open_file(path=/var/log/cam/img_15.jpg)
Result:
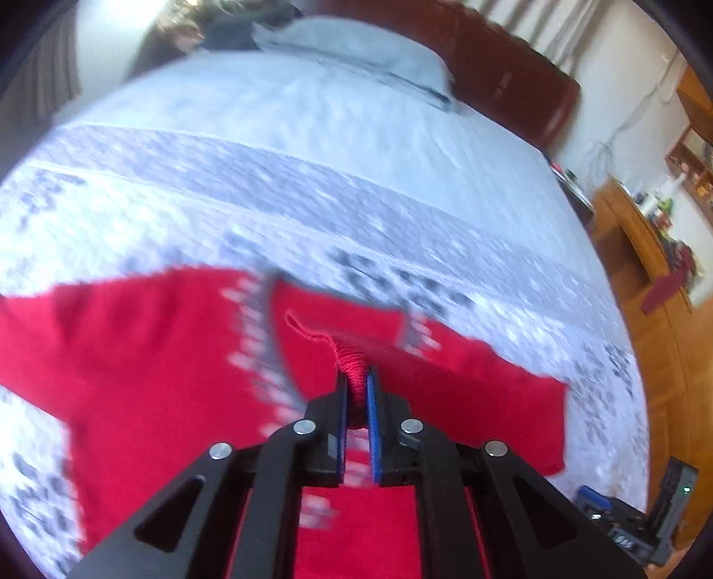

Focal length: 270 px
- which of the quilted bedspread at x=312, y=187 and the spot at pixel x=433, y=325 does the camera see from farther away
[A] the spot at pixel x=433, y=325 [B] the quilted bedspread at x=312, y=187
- [B]
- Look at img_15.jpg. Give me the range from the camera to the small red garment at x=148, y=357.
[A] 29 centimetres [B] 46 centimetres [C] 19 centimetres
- [C]
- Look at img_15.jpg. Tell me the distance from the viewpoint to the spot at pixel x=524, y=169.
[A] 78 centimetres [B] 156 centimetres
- [A]
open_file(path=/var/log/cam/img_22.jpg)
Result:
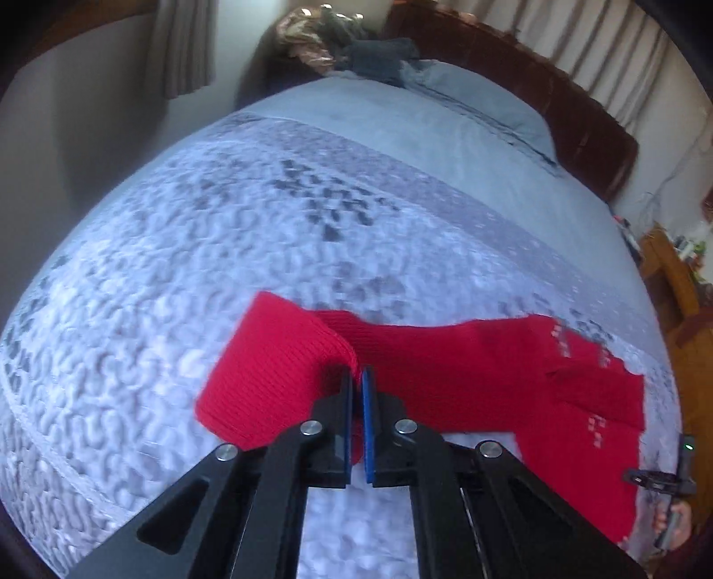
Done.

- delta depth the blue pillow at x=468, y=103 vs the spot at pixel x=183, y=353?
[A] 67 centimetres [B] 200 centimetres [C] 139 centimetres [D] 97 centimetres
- [A]
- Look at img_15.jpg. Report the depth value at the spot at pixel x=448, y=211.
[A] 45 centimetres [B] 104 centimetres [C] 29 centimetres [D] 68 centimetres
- [A]
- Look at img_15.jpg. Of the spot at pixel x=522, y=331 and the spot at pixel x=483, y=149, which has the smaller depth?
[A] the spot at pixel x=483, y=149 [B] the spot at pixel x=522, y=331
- [B]
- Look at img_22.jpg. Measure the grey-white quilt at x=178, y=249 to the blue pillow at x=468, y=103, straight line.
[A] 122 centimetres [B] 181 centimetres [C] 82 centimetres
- [A]
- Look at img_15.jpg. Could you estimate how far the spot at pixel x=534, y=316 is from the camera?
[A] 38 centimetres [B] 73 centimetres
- [A]
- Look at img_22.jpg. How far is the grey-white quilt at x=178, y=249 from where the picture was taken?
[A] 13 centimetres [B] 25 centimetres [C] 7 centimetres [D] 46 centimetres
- [B]
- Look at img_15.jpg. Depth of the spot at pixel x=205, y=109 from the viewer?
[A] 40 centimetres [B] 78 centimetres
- [A]
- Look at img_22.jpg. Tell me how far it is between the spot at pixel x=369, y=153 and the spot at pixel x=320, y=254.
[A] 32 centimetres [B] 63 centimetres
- [A]
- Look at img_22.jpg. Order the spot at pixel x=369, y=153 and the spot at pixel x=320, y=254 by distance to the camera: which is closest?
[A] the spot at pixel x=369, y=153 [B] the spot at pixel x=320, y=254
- [B]
